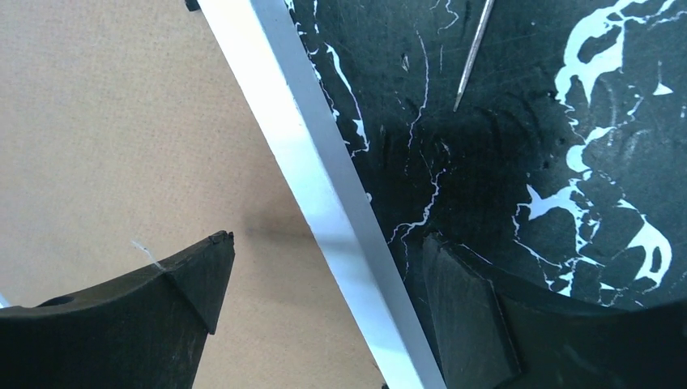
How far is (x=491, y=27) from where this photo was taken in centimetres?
11.1

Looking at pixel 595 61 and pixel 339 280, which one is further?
pixel 339 280

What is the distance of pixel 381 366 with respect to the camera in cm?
16.9

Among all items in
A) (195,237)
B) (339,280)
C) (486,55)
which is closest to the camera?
(486,55)

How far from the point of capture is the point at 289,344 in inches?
8.09

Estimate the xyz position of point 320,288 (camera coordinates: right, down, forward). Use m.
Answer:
(-0.012, 0.046, 0.180)

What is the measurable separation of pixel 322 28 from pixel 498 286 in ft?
0.348

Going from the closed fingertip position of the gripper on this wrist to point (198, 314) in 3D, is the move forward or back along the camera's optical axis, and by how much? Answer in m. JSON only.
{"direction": "back", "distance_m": 0.038}

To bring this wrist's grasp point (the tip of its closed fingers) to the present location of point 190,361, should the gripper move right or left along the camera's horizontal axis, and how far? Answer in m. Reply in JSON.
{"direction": "left", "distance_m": 0.039}

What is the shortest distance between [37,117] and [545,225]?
284mm

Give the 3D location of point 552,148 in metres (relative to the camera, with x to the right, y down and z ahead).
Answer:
(0.072, -0.017, 0.121)

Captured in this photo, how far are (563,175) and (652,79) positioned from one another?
3.7cm

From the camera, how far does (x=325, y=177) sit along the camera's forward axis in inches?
5.31

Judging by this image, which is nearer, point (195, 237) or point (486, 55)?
point (486, 55)

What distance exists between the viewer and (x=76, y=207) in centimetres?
24.1

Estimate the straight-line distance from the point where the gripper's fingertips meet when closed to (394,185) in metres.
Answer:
0.037

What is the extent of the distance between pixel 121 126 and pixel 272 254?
10.6 cm

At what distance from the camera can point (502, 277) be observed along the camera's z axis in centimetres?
9.2

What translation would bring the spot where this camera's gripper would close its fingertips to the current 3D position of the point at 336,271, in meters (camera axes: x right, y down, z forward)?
(0.005, 0.014, 0.002)

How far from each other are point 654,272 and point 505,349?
95 millimetres

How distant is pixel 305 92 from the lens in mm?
133

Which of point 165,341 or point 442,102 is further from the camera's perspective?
point 442,102

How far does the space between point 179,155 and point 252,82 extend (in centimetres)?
7.0

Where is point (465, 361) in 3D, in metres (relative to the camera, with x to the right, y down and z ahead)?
(0.034, 0.046, 0.098)

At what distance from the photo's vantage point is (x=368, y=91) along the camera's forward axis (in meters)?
0.135

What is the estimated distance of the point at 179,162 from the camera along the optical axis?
0.179 meters

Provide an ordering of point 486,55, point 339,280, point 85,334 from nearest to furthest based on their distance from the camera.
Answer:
point 85,334 < point 486,55 < point 339,280
